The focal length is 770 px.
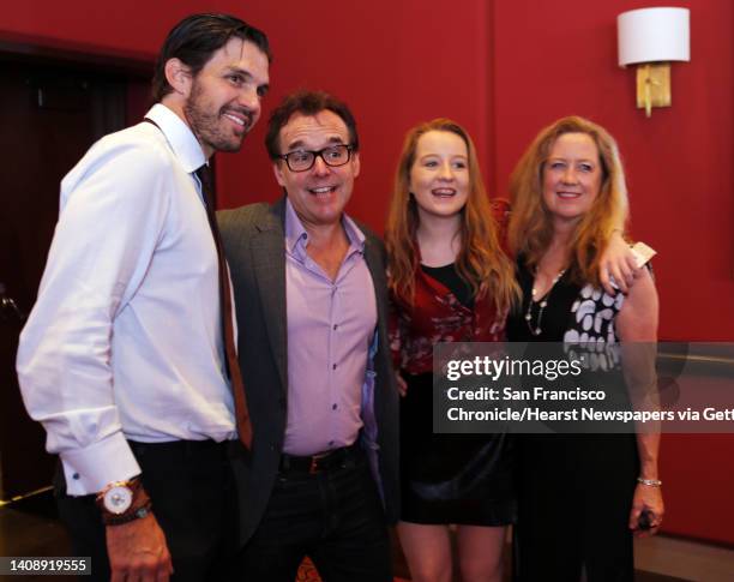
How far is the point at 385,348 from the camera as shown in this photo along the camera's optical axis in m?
2.05

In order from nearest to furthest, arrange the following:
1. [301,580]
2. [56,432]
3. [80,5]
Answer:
[56,432] < [301,580] < [80,5]

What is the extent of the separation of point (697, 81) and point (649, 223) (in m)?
0.60

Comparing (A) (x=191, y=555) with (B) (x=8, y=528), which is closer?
(A) (x=191, y=555)

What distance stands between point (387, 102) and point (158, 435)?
9.31 ft

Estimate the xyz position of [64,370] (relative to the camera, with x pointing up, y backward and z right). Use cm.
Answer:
(-13, -128, -50)

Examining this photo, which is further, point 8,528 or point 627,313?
point 8,528

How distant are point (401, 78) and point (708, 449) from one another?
225 centimetres

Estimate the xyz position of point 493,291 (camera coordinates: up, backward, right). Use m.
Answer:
(0.00, -2.20, 0.36)

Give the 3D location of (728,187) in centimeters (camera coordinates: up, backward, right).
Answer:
(41, -307, 144)

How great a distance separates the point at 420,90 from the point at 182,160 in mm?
2499

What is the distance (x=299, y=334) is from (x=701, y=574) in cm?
231

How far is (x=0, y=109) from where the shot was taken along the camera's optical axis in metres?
3.90

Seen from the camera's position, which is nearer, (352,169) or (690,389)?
(352,169)

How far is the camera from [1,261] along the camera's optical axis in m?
3.97

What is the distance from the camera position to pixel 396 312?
2266 millimetres

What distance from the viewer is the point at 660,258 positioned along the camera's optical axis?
326 cm

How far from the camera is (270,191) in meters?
4.48

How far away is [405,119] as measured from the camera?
391 cm

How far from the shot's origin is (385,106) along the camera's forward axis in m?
3.98

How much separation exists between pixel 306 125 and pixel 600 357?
1016 millimetres

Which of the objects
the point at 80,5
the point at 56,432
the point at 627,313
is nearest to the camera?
the point at 56,432

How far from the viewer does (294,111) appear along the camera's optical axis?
207 centimetres
